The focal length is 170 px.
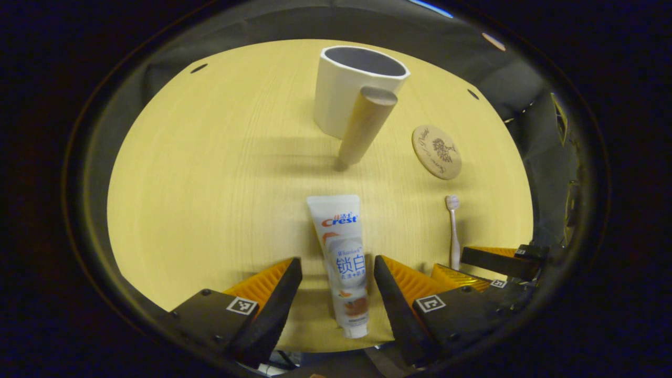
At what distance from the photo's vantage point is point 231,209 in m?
0.159

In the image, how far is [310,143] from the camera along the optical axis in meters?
0.193

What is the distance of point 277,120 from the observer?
0.640 feet

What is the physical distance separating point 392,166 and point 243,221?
19.1 cm

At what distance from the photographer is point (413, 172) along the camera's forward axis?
0.206 meters

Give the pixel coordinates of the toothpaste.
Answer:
(344, 252)

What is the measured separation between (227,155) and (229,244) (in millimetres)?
120

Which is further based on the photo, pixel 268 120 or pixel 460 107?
pixel 460 107

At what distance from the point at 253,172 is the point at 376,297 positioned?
0.712ft

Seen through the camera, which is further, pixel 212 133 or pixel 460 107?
pixel 460 107

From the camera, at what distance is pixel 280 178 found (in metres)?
0.177

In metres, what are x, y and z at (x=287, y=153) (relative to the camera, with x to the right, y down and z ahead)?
(-0.057, -0.053, 0.185)

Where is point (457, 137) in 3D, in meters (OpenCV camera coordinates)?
(0.234, -0.123, 0.247)

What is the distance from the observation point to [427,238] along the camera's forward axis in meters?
0.188

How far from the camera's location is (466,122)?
10.60 inches

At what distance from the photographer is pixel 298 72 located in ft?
0.746

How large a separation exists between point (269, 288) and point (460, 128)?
16.36 inches
